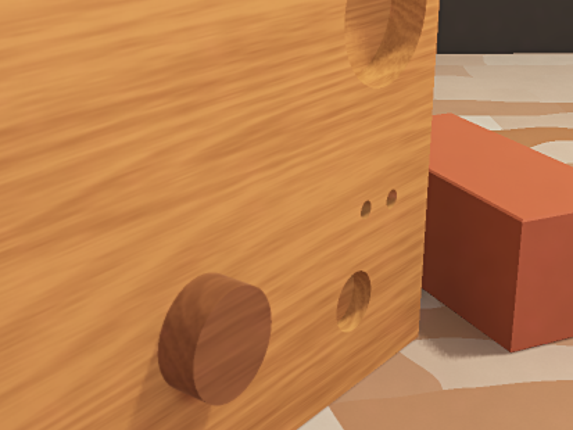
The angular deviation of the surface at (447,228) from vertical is 0 degrees.
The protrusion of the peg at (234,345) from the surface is 12 mm.
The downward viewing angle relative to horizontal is 22 degrees.
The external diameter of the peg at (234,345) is 32 mm.
